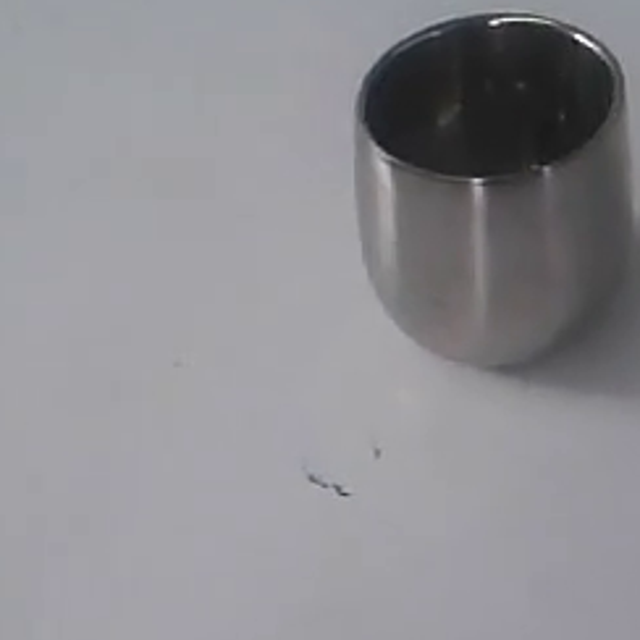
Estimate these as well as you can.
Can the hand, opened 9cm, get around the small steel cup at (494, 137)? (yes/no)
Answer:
yes
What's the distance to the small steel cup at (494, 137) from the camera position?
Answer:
37.0cm
